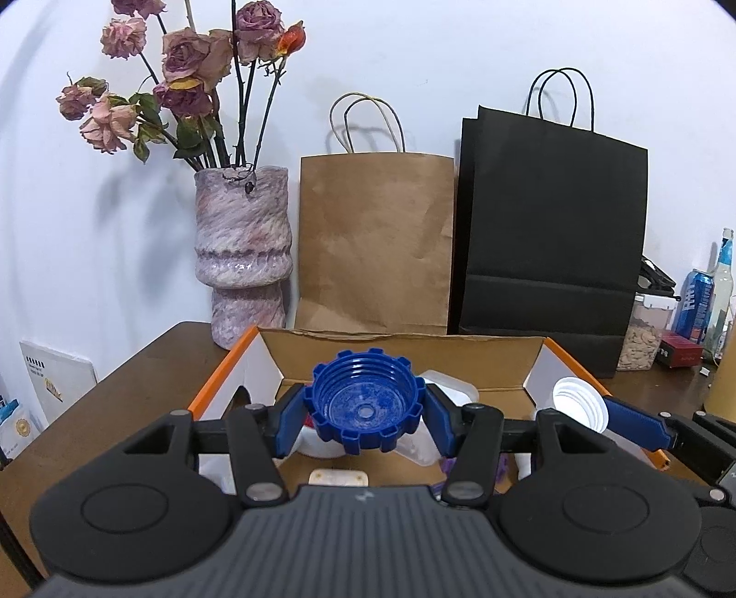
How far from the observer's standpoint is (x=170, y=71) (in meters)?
0.237

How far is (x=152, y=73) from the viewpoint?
0.323 metres

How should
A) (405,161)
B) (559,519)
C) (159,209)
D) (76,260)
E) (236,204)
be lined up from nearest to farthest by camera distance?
(559,519) < (236,204) < (405,161) < (159,209) < (76,260)

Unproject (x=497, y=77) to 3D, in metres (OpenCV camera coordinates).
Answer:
(0.192, -0.335, 0.394)

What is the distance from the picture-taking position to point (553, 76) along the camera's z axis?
380 millimetres

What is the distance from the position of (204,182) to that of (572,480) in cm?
42.5

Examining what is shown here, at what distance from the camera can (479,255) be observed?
1.224 feet

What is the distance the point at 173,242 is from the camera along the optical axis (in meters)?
0.517

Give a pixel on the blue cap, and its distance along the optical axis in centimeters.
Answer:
(366, 405), 14.8 centimeters

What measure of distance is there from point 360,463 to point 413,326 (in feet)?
0.677

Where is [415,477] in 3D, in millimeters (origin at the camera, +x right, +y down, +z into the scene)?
(39, 138, 251)

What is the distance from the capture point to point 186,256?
20.62 inches

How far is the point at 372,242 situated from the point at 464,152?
0.171m

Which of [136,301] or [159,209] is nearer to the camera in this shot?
[159,209]

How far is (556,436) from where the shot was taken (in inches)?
3.12

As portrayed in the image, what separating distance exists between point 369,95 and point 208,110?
23.4 centimetres

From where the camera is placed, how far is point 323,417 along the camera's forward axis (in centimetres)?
13.4

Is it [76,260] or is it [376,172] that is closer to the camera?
[376,172]

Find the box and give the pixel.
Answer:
(405,352)
